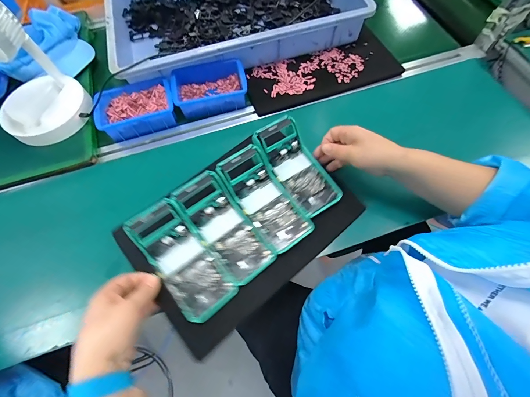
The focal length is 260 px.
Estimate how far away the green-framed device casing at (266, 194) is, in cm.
43.4
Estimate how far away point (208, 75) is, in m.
0.526
